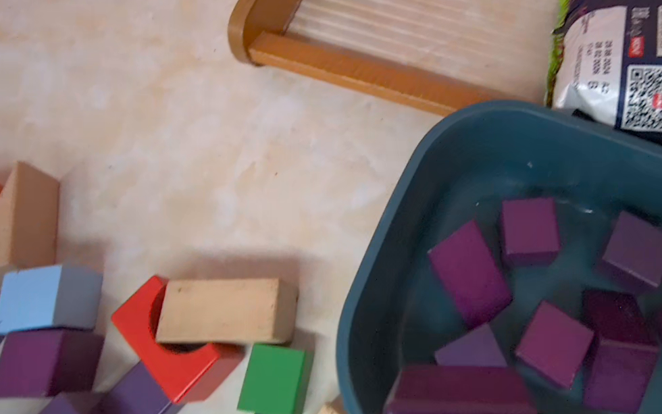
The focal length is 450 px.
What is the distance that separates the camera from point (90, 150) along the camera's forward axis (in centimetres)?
35.2

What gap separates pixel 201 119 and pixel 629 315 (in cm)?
29.2

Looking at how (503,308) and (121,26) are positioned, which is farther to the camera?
(121,26)

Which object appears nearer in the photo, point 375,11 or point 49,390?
point 49,390

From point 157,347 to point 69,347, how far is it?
4.9cm

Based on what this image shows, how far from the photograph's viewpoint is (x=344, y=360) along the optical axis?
19.7 cm

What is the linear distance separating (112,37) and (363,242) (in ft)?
0.803

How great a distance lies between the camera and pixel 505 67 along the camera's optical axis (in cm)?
29.3

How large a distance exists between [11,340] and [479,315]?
23.8cm

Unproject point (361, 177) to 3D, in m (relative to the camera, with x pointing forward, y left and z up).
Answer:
(0.295, -0.023, 0.018)

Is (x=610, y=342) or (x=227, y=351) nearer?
(x=610, y=342)

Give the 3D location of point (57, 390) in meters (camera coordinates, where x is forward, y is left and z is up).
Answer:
(0.276, 0.129, -0.084)

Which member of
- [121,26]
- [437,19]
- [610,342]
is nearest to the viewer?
[610,342]

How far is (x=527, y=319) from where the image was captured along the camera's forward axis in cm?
23.5

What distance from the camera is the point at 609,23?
0.210 metres

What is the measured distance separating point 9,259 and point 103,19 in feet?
0.593

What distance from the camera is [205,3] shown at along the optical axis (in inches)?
14.82

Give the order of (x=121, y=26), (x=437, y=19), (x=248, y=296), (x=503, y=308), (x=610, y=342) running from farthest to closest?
1. (x=121, y=26)
2. (x=437, y=19)
3. (x=248, y=296)
4. (x=503, y=308)
5. (x=610, y=342)

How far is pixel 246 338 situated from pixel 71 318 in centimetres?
10.2

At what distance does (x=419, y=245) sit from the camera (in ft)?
0.831

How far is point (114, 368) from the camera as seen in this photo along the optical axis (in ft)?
0.976

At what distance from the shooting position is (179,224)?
317mm

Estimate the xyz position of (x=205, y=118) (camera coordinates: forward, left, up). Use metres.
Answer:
(0.340, 0.079, 0.057)
